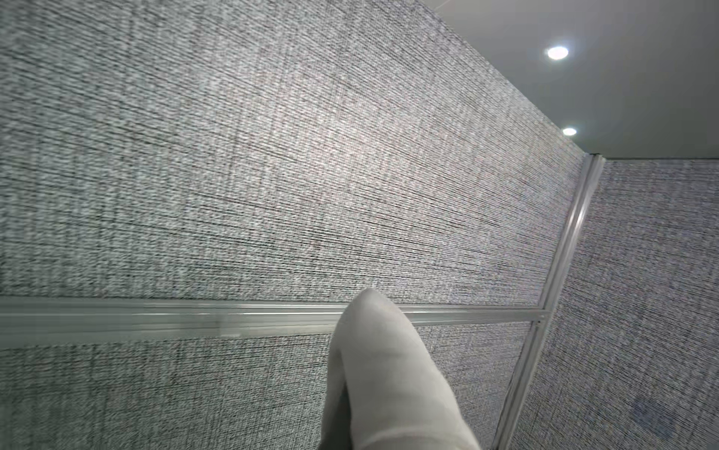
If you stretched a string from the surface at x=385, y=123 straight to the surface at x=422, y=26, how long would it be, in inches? About 5.9 in
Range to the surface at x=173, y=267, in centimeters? About 30.0 cm
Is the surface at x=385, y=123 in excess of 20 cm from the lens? Yes
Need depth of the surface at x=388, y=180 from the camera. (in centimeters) About 42.6 cm
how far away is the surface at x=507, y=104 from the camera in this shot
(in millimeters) About 531 mm
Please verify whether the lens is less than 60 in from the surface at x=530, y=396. Yes
